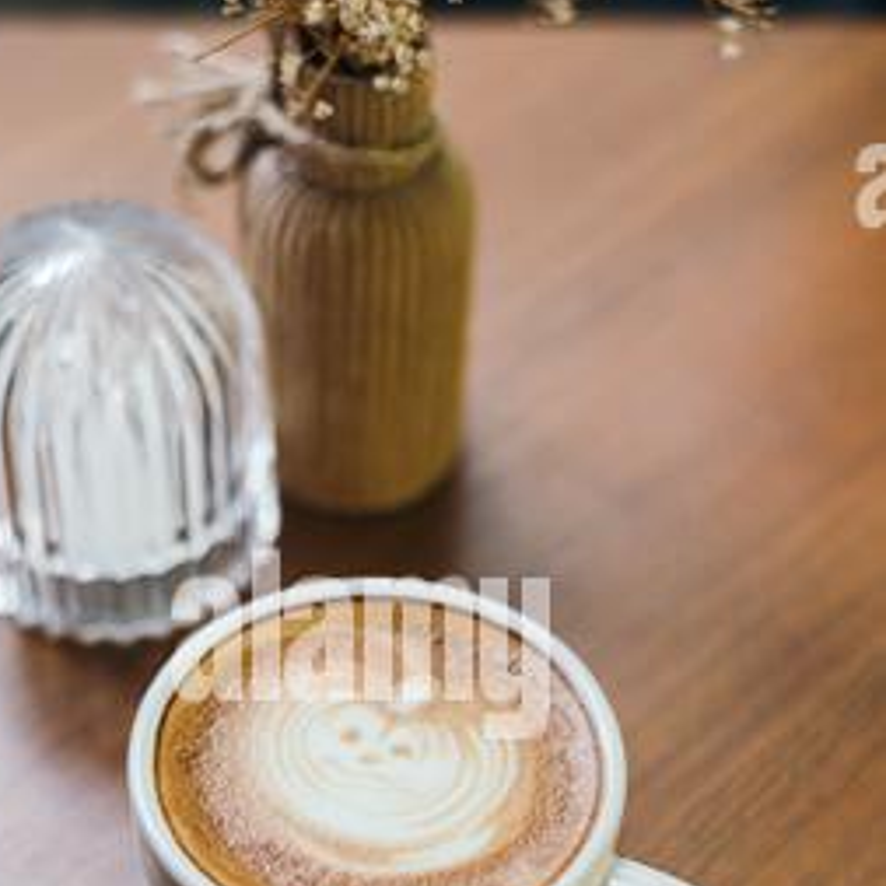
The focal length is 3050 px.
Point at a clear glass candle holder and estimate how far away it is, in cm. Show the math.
Position in the image: (103, 425)
Edge pixels: (92, 204), (113, 639)
Apparent size = √((113 − 92)² + (639 − 204)²) = 436 px
Real size ≈ 9.8 cm
Depth = focal length × real size ÷ apparent size = 3050 × 9.8 ÷ 436 = 68.6 cm
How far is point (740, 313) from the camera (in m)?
0.78
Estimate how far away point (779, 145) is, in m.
0.83
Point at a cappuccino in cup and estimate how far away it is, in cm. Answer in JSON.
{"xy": [400, 817], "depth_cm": 60.2}
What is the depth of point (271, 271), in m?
0.69
